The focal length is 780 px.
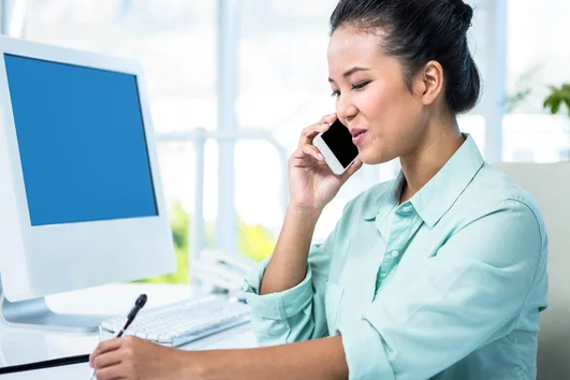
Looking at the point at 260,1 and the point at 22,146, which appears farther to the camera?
the point at 260,1

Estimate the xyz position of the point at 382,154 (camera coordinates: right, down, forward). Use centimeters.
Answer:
(14, -5, 111)

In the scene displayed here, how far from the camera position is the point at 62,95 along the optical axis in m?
1.36

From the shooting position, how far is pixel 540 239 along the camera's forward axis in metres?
1.01

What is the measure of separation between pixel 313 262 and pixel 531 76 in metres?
2.90

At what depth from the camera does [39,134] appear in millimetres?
1290

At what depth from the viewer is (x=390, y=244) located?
3.70 feet

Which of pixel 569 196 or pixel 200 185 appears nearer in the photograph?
pixel 569 196

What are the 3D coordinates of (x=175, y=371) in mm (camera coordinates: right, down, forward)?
(-127, 211, 902)

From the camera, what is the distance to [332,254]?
1287 mm

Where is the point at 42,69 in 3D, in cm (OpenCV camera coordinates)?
(-42, -21, 133)

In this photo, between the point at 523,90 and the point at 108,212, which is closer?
the point at 108,212

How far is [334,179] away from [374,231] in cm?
17

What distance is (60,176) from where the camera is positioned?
1321 mm

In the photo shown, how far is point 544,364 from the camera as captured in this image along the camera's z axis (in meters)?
1.32

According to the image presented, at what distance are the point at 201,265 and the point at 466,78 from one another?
85cm

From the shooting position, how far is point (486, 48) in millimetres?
3892

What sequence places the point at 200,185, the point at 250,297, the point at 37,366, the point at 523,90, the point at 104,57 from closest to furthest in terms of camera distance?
the point at 37,366, the point at 250,297, the point at 104,57, the point at 200,185, the point at 523,90

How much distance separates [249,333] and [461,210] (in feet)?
1.65

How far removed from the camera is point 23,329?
1.41 meters

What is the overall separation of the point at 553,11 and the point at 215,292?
110 inches

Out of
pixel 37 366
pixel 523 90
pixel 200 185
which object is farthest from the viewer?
pixel 523 90

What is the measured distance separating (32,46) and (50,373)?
58 centimetres
